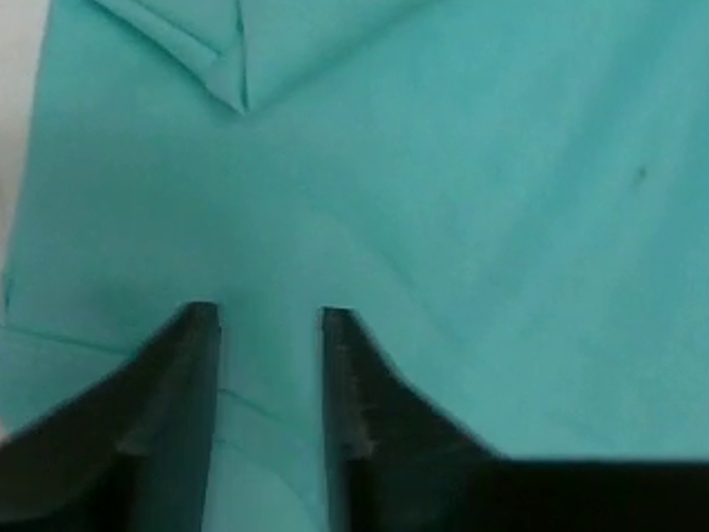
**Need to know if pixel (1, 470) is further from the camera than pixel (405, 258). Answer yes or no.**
No.

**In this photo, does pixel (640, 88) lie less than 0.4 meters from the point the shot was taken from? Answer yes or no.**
Yes.

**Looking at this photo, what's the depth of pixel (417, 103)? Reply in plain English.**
In camera coordinates, pixel (417, 103) has a depth of 0.197 meters.

